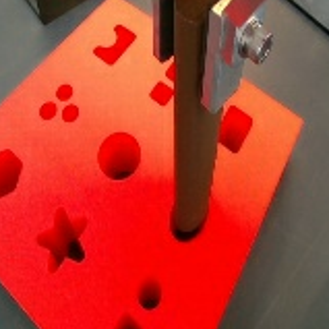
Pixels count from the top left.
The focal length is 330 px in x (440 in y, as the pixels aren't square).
what depth is the red board at (40, 218) at
Tell me briefly. Approximately 24.8 cm.
Which one's further back, point (114, 251) or point (315, 85)? Tell me briefly. Point (315, 85) lies farther out.
Tell me the distance between the camera and point (131, 79). Tell me briefly. I'd estimate 30.5 cm.
What's the depth of point (274, 79) in this frame? Tell me briefly. That's 37.5 cm.
